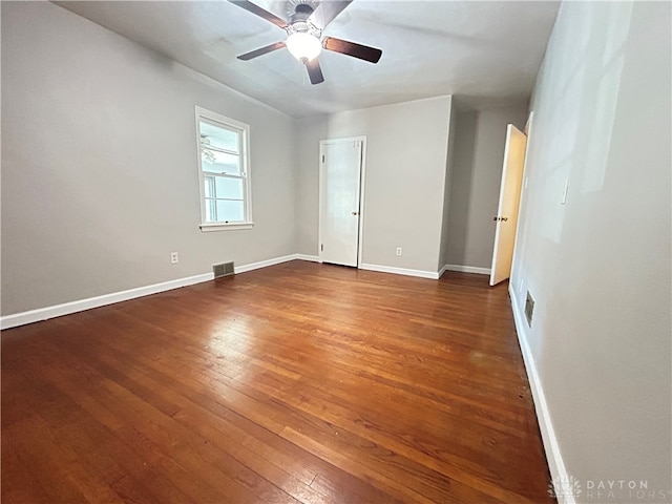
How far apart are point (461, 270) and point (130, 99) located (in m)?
4.91

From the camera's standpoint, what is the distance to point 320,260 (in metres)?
4.89

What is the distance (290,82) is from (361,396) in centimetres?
348

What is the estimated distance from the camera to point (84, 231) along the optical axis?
2.41m

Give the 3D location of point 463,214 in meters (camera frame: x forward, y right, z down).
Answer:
(4.45, 2.12, -0.62)

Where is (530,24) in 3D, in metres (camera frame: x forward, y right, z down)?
(2.12, 1.54, -1.80)

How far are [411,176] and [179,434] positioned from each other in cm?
381

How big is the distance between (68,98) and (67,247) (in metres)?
1.26

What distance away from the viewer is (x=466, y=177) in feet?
14.3

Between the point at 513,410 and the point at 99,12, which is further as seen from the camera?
the point at 99,12

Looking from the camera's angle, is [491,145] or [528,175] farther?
[491,145]

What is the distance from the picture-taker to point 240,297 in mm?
2920

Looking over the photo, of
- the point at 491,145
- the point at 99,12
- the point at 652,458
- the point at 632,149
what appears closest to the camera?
the point at 652,458

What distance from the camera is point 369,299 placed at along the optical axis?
295 cm

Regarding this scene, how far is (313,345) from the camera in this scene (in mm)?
1923

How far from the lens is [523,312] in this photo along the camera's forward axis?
212 centimetres

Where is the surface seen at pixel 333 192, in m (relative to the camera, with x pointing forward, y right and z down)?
(4.61, -0.05, -1.02)

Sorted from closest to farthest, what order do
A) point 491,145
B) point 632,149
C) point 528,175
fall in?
1. point 632,149
2. point 528,175
3. point 491,145

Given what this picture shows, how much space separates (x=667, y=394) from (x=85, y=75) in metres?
3.79

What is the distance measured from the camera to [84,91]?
2326 millimetres

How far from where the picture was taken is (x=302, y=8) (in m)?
1.89

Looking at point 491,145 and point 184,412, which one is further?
point 491,145

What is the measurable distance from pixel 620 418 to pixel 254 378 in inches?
59.2
